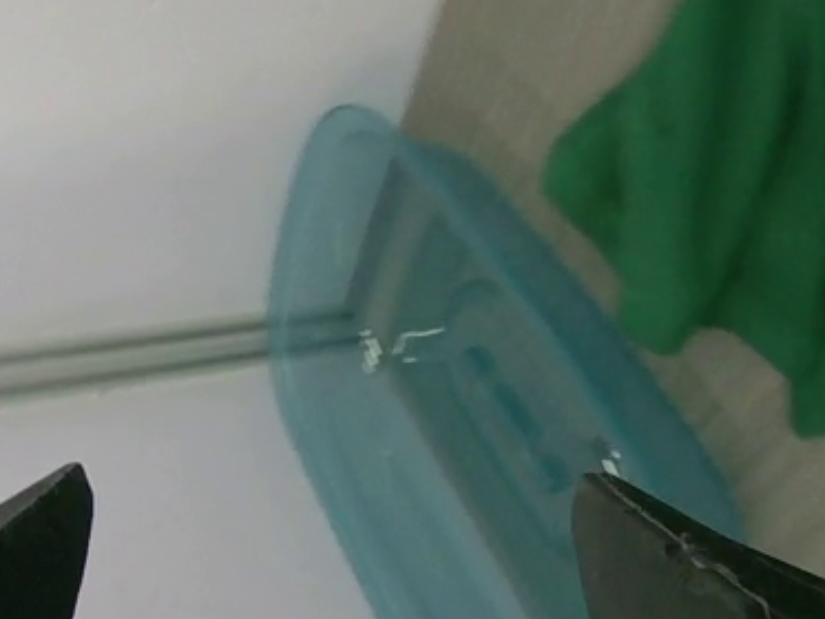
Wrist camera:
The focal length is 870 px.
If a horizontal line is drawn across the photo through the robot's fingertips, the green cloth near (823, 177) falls above it.
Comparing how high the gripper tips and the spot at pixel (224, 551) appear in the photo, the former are higher.
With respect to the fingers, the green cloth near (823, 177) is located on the right.
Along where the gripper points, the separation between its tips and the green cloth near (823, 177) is 16 cm.
